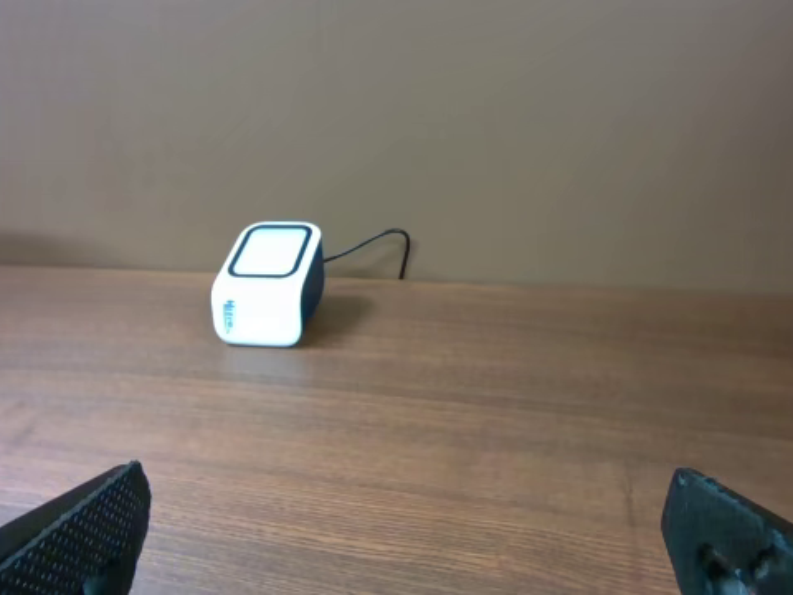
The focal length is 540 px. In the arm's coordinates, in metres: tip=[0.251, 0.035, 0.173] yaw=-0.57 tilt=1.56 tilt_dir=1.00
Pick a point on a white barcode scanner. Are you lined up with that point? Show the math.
White barcode scanner: pixel (266, 295)
Where the gripper would land if lowered straight down: below the image
Gap right in the image ≈ -0.136 m
Gap up in the image ≈ 0.373 m
Image right, in the arm's axes = (cos(yaw), sin(yaw)) = (cos(-0.57), sin(-0.57)) = (0.842, -0.540)
Image up, in the arm's axes = (-sin(yaw), cos(yaw)) = (0.540, 0.842)
Move = gap right * image right + gap up * image up = -0.136 * (0.842, -0.540) + 0.373 * (0.540, 0.842) = (0.087, 0.388) m
Target = tip + move = (0.251, 0.035) + (0.087, 0.388) = (0.338, 0.423) m
Distance to move = sqrt(0.087^2 + 0.388^2) = 0.398 m
Lined up (within 0.02 m)? 0.398 >= 0.02, so no
